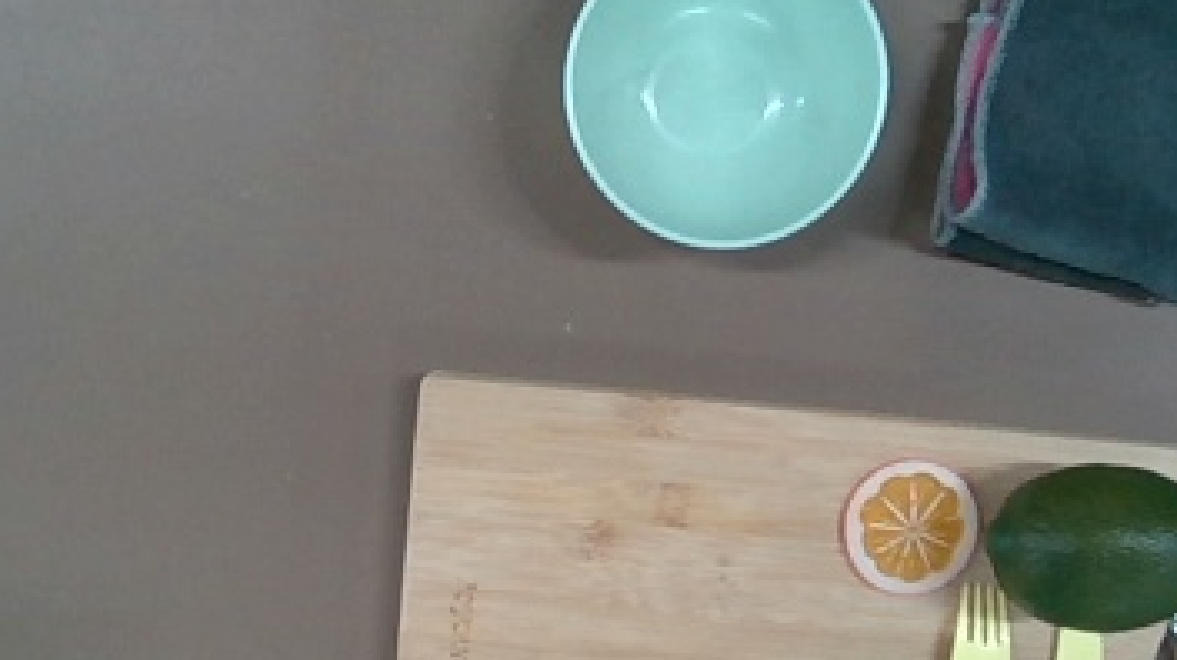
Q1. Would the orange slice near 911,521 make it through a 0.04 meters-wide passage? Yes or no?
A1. no

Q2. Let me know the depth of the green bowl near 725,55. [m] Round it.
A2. 0.51 meters

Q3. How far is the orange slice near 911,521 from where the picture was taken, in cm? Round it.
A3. 54 centimeters

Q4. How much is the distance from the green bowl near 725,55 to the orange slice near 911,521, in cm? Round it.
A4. 21 centimeters

